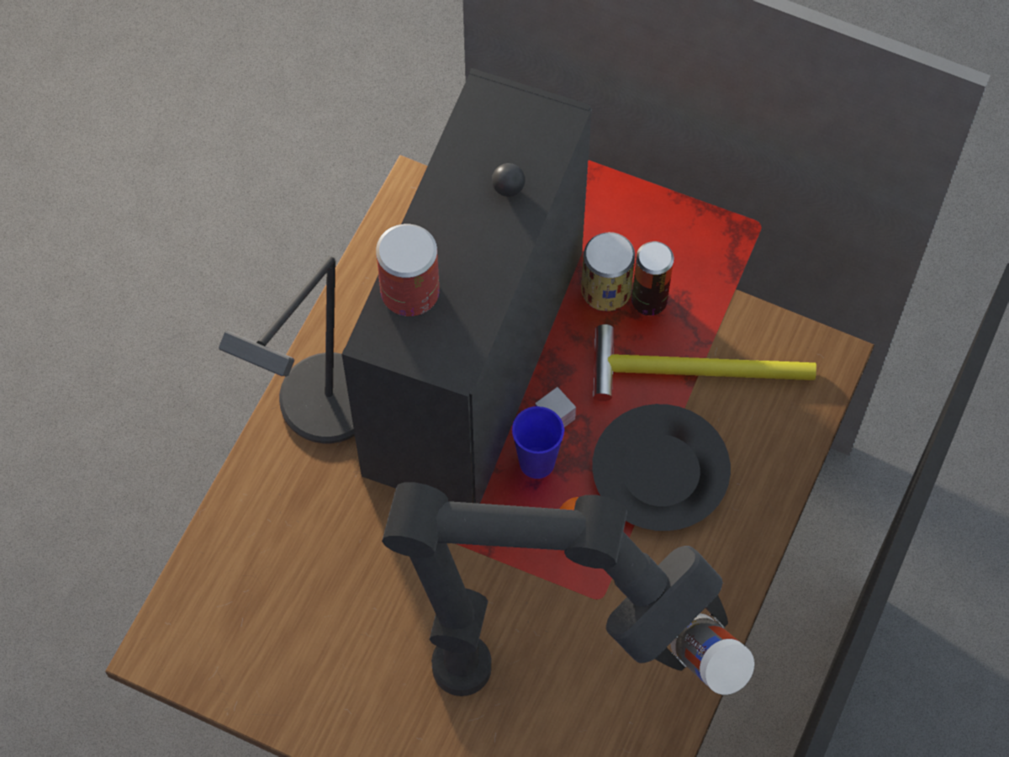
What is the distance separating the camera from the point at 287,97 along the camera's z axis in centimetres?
426.9

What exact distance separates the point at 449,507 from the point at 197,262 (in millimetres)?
1886

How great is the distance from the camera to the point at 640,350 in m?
3.004

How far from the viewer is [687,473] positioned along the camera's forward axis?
2914 millimetres

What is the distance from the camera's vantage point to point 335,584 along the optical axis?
2848 millimetres

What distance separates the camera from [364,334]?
2.582 meters

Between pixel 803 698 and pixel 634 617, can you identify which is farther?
pixel 803 698

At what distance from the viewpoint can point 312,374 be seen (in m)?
2.968

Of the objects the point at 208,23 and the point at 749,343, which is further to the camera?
the point at 208,23

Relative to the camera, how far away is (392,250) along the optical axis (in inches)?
98.76

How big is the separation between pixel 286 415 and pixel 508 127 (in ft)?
1.787

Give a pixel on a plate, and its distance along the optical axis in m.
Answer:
(662, 466), 2.919 m

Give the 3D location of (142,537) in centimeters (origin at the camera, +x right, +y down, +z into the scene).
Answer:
(-67.3, 29.6, 384.5)

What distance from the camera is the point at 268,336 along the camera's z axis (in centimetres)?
257.6

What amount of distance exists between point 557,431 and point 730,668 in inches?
20.93

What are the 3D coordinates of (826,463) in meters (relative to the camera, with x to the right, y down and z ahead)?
(0.609, 0.160, 3.909)

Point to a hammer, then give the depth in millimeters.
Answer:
[683,366], 2966 millimeters

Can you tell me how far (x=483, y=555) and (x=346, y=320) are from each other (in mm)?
420

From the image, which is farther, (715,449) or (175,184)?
(175,184)
